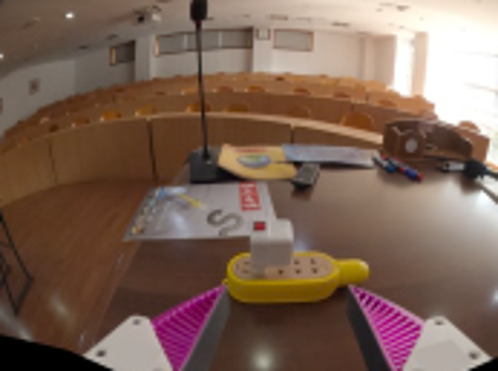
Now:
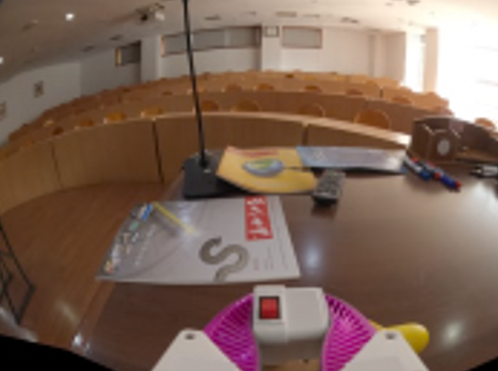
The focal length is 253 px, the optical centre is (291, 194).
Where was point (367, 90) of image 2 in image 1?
[354, 93]
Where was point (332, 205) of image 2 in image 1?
[307, 189]
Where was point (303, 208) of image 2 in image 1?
[285, 191]
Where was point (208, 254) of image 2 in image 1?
[213, 220]
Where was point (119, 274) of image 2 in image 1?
[145, 235]
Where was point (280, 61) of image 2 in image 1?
[271, 64]
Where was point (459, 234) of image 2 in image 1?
[411, 212]
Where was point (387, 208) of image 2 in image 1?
[352, 192]
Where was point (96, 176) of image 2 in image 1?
[91, 173]
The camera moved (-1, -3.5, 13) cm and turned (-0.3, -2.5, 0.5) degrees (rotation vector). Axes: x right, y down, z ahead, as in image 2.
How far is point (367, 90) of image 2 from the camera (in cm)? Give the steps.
Match in image 1: (354, 93)
Lens distortion: too large to triangulate
Depth by eye ≈ 382.8 cm
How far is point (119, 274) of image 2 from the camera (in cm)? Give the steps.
Match in image 1: (145, 235)
Lens distortion: too large to triangulate
Depth by eye ≈ 26.6 cm
